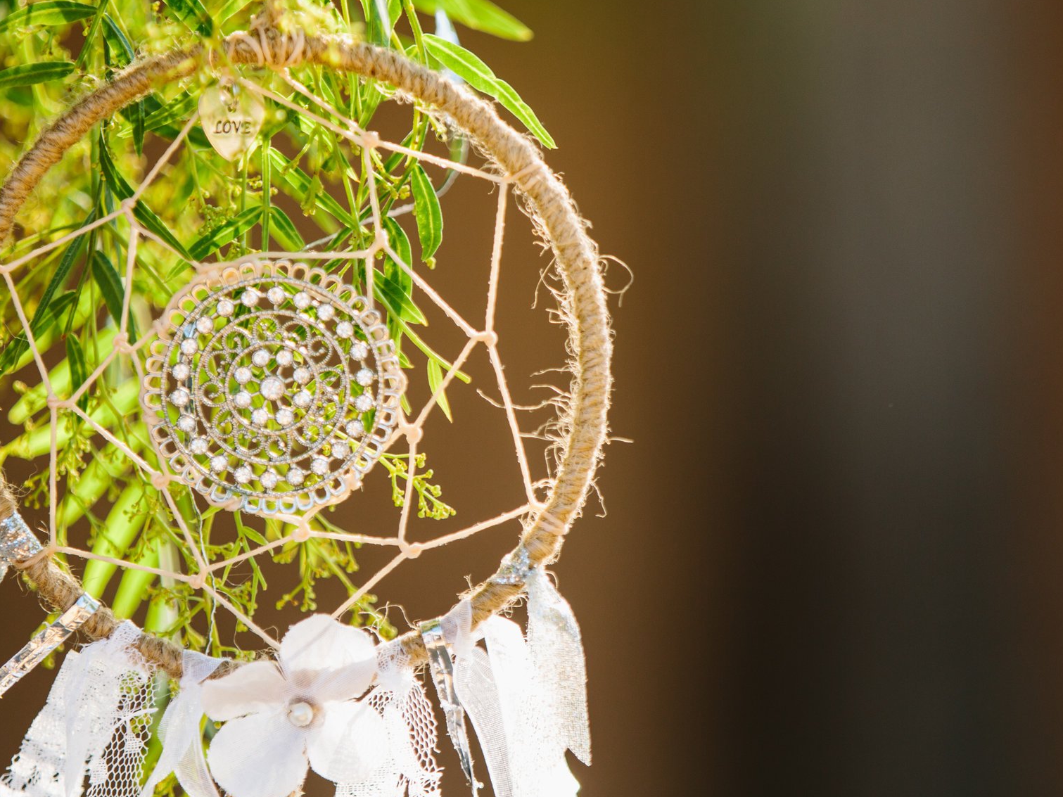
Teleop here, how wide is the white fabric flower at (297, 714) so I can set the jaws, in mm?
Approx. 61 millimetres
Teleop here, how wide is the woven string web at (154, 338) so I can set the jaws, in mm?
Approx. 188 millimetres
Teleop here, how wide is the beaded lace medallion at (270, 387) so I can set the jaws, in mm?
Approx. 79 millimetres
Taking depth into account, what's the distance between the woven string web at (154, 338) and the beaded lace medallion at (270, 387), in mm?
Approx. 39 millimetres
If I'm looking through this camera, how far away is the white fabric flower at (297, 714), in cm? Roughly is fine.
Approx. 47 centimetres
